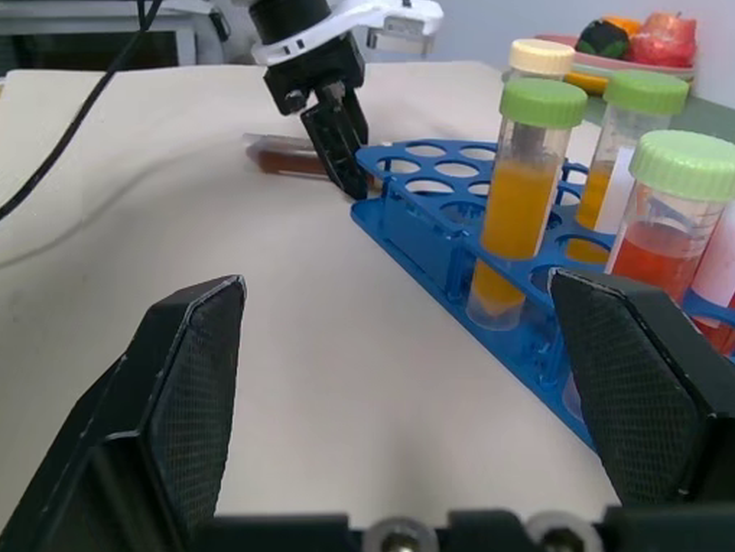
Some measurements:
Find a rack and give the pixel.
(432,237)
